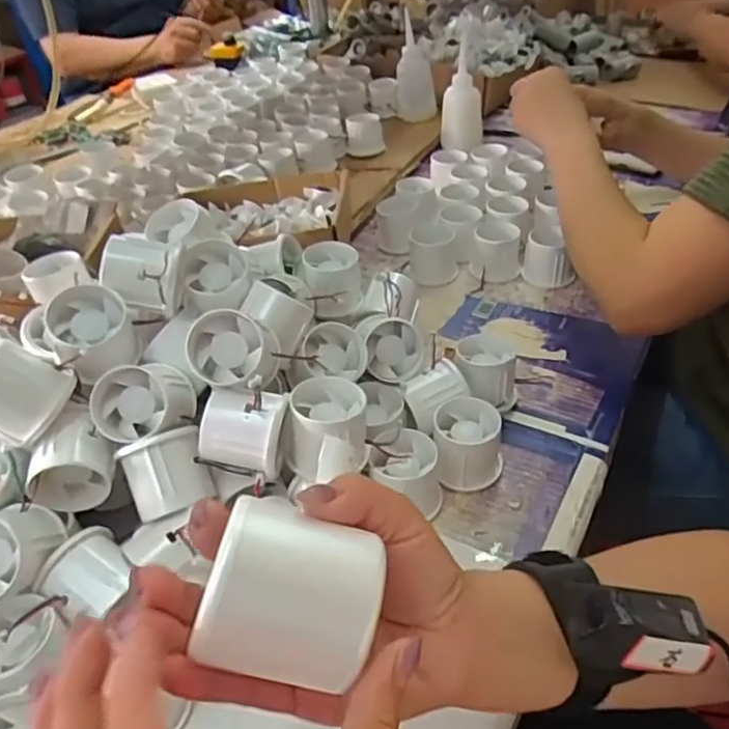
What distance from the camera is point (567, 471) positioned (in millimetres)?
497

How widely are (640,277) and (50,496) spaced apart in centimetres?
46.9

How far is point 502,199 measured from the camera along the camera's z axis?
0.77m

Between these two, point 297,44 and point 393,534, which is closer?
point 393,534

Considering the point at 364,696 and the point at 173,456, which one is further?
the point at 173,456

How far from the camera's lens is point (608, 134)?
0.84 metres

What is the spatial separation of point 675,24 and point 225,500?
1.42 m

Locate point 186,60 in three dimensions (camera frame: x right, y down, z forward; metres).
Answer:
(-0.433, -0.741, 1.595)

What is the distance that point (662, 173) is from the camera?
87.7 cm

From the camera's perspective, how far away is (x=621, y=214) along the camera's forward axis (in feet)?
1.89

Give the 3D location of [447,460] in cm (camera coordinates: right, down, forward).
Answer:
(6.2, 7.2, 47.5)

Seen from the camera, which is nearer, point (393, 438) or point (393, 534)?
point (393, 534)

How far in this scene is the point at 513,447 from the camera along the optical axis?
52.2cm

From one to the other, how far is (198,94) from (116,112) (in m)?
0.26

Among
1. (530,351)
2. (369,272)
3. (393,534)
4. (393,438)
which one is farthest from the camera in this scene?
(369,272)

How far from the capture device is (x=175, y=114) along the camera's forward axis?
3.590 feet

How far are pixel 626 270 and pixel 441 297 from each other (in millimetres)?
219

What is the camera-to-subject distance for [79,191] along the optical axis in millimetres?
855

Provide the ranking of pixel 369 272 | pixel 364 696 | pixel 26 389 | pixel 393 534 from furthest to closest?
pixel 369 272
pixel 26 389
pixel 393 534
pixel 364 696

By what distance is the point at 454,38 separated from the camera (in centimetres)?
112.7

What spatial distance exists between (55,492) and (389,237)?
1.555 ft

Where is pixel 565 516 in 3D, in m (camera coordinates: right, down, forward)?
(0.148, 0.112, 0.467)
